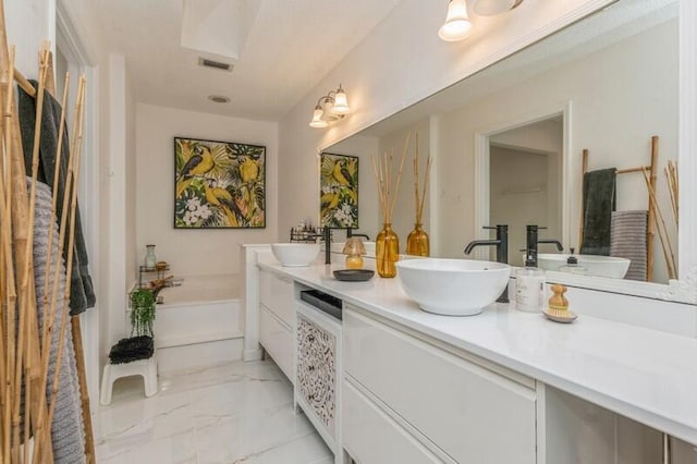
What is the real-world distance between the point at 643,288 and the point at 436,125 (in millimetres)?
1109

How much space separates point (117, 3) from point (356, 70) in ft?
4.83

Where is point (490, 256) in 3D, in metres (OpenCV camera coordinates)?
(0.61, 0.11, 1.45)

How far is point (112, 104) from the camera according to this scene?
8.12ft

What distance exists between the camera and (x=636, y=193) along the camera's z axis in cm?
97

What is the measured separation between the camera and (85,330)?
1.90 m

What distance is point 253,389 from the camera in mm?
2230

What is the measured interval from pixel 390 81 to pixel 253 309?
1.96 meters

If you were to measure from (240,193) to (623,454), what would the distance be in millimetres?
3798

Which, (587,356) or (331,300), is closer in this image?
(587,356)

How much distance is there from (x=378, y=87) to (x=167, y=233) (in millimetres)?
2770

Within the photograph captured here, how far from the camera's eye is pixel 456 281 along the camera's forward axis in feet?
3.14

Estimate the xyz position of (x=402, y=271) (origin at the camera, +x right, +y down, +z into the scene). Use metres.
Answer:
(0.17, 0.13, 1.07)

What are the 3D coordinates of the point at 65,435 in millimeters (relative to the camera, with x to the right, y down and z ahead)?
(-711, 511, 846)

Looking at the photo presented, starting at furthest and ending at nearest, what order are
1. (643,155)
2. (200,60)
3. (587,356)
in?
(200,60), (643,155), (587,356)

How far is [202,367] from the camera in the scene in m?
2.57

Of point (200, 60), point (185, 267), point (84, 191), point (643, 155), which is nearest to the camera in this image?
point (643, 155)

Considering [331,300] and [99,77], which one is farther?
[99,77]

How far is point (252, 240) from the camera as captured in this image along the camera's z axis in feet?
13.2

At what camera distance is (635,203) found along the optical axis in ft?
3.18

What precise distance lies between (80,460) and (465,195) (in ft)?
5.31

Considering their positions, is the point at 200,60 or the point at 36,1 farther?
the point at 200,60

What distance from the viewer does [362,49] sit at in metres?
2.29
